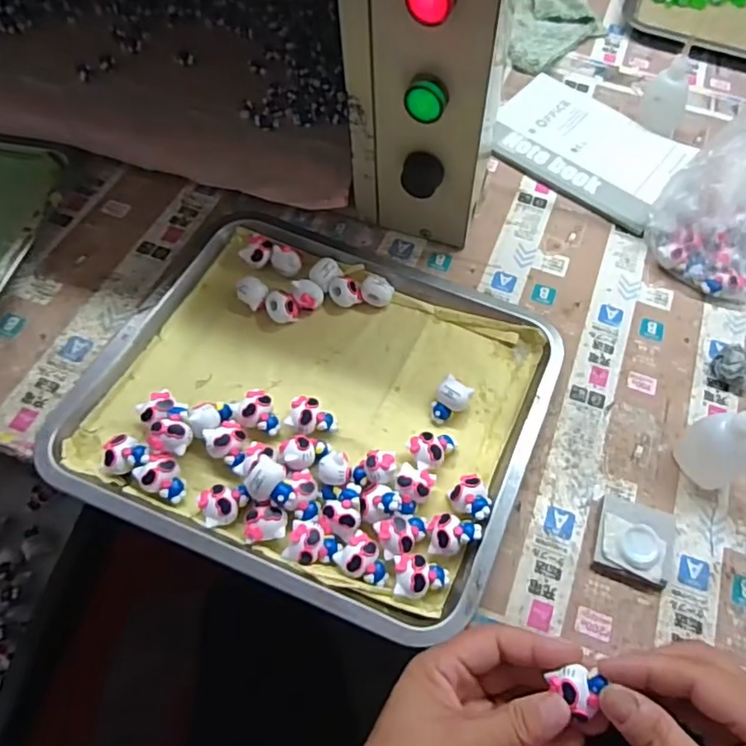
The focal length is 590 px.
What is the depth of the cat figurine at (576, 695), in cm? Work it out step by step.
Edges: (551, 670), (594, 717)
True size ≈ 3.1 cm
Apparent size = sqrt((594 - 551)^2 + (717 - 670)^2) = 64 px
Distance from the camera = focal length * true size / apparent size = 590 * 3.1 / 64 = 28.6 cm
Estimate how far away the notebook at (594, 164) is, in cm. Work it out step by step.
Edges: (498, 109), (662, 191)
True size ≈ 18.6 cm
Apparent size = sqrt((662 - 498)^2 + (191 - 109)^2) = 183 px
Distance from the camera = focal length * true size / apparent size = 590 * 18.6 / 183 = 60.0 cm
